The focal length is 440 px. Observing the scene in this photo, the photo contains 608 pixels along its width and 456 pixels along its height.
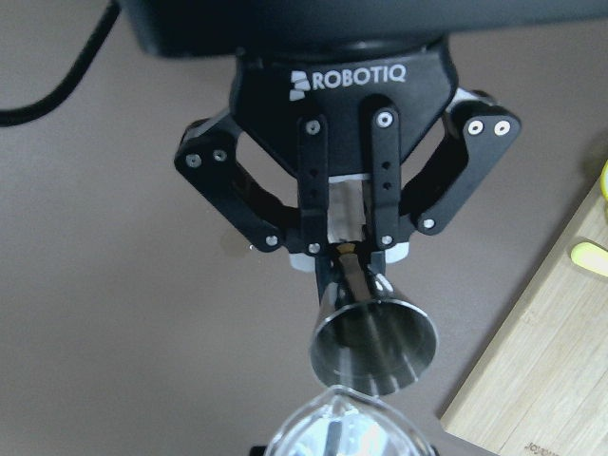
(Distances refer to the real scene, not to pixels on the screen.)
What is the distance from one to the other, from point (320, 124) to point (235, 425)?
396mm

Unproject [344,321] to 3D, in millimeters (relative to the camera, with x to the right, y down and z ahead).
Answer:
(16, 38, 176)

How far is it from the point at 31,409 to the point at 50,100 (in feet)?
1.016

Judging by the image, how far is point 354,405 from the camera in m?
0.158

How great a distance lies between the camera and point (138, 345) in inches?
16.94

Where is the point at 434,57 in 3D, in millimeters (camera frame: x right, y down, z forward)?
(42, -54, 141)

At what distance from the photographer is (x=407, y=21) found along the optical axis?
0.077 m

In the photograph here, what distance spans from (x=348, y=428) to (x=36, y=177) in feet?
1.194

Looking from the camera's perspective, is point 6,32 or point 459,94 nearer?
point 459,94

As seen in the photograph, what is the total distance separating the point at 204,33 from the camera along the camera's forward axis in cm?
7.5

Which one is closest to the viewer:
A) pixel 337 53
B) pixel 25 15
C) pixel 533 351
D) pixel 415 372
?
pixel 337 53

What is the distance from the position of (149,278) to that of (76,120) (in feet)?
0.506

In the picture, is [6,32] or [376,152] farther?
[6,32]

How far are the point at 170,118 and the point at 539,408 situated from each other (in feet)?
1.465

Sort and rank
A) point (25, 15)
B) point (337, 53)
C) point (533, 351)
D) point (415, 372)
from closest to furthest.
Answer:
point (337, 53), point (415, 372), point (25, 15), point (533, 351)

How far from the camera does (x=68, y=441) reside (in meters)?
0.455

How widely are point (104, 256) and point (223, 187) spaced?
0.295 metres

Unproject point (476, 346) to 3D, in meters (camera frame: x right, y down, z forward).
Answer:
(0.170, 0.119, 0.436)

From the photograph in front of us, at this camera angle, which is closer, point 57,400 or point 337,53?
point 337,53

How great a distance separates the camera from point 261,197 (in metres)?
0.182

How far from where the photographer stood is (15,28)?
0.360 meters

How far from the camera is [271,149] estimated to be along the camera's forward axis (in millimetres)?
157

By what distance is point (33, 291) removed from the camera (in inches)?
16.35
